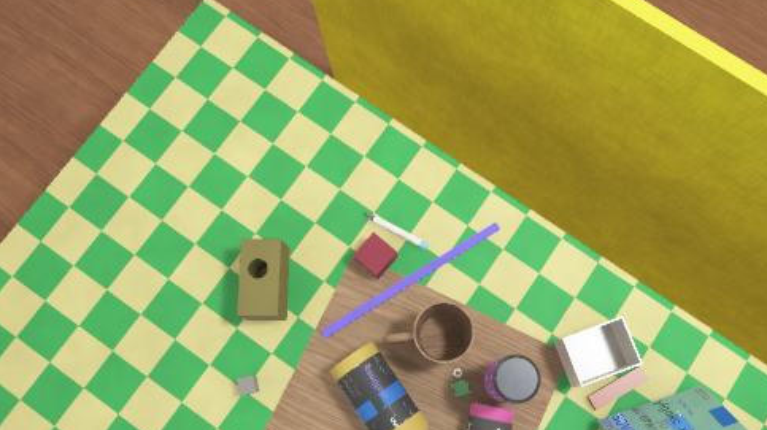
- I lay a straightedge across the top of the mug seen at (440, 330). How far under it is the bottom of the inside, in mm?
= 81
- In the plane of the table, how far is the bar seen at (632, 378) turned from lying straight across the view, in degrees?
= 28
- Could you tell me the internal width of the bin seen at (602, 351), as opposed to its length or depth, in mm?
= 57
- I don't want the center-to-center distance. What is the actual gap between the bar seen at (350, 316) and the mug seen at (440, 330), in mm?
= 47
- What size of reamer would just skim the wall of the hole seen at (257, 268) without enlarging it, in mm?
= 24
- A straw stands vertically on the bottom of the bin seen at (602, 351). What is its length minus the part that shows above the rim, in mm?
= 62
